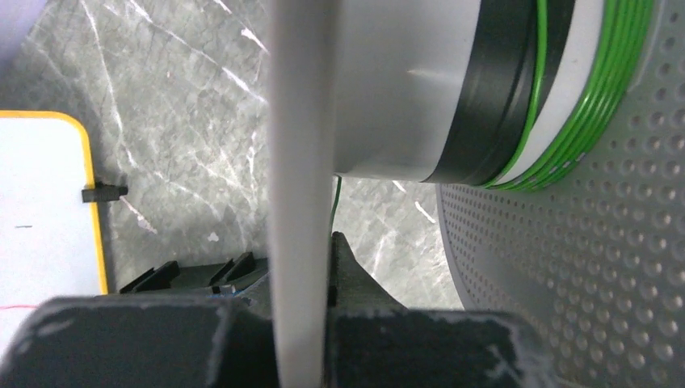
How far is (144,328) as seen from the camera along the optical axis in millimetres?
33

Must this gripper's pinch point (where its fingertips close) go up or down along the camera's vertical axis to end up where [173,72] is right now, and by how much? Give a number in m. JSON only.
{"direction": "up", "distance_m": 0.137}

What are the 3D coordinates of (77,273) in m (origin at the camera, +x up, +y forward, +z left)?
(-0.080, 0.355, 0.273)

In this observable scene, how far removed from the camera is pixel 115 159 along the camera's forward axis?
36.5 cm

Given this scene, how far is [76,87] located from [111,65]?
47mm

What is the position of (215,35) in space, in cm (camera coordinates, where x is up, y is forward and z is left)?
(14.9, 32.2, 11.7)

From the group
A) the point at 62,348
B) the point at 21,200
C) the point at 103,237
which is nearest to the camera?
the point at 62,348

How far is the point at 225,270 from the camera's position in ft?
1.084

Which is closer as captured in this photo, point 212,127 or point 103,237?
point 212,127

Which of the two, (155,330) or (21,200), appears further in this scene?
(21,200)

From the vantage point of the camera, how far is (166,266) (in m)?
0.366

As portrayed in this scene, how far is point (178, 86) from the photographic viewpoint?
338 mm

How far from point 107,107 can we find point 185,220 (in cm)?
13.7

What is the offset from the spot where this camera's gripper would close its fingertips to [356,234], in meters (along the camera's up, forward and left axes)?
(-0.021, 0.203, -0.021)

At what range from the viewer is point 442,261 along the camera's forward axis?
348 millimetres

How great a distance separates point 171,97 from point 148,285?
18.3cm

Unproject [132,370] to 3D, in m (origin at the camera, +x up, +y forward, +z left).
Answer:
(-0.015, 0.030, 0.018)

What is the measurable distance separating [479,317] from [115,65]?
0.411 m

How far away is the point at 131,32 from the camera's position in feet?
1.084

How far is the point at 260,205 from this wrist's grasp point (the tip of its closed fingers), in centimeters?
22.2

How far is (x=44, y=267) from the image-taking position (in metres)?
0.335

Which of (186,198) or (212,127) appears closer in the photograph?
(212,127)

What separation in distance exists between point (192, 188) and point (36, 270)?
0.530 ft

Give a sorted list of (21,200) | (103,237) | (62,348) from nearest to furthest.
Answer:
(62,348)
(21,200)
(103,237)

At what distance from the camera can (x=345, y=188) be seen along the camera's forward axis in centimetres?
34.2

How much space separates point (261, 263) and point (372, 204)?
13.0cm

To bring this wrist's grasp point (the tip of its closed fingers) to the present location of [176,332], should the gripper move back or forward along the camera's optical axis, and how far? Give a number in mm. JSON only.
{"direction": "back", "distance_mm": 117}
